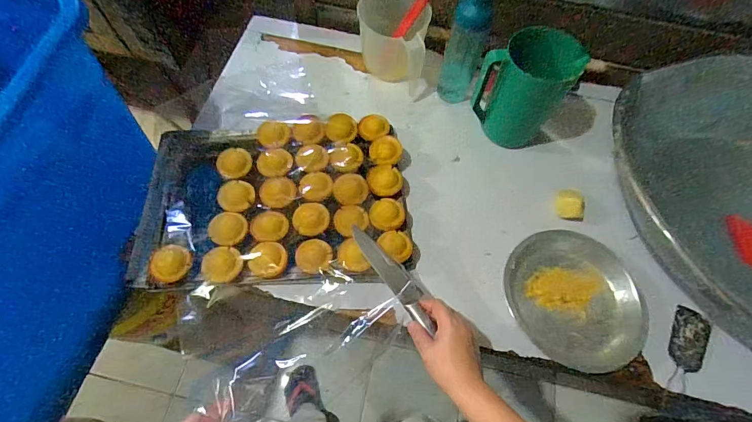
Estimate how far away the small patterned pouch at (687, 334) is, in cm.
65.9
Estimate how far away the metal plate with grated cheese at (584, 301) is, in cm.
67.2
